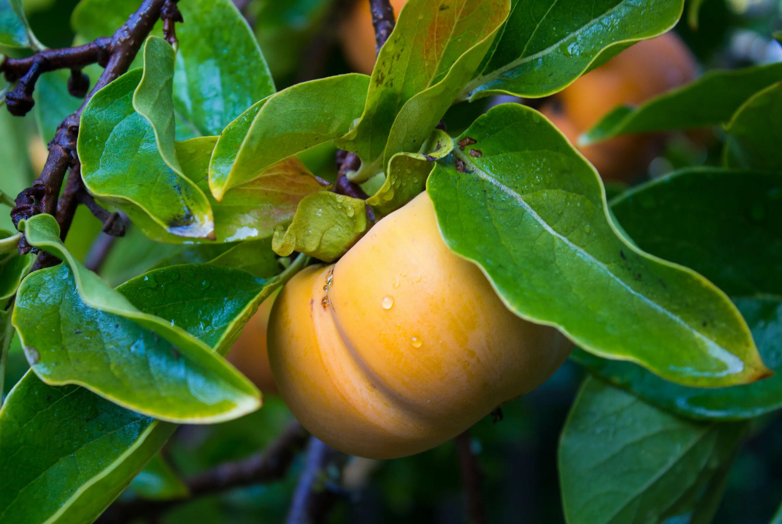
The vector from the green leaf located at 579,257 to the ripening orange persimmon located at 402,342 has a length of 1.8 inches.
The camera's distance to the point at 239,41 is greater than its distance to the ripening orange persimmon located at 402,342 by 2.9 inches.
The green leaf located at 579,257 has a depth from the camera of 8.2 inches.
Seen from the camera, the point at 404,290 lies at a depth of 8.5 inches.
